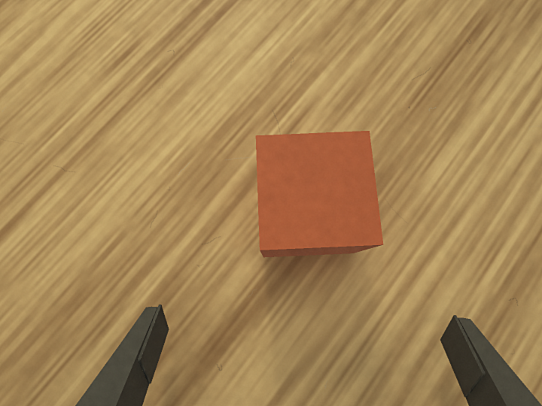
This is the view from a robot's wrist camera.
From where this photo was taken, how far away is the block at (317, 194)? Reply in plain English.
Measured from the camera, the block at (317, 194) is 10.6 centimeters away.

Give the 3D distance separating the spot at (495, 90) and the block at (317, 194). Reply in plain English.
The distance separating the spot at (495, 90) and the block at (317, 194) is roughly 12.2 centimeters.

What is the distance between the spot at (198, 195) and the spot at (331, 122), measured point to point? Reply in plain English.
Between the spot at (198, 195) and the spot at (331, 122), the distance is 7.3 centimeters.

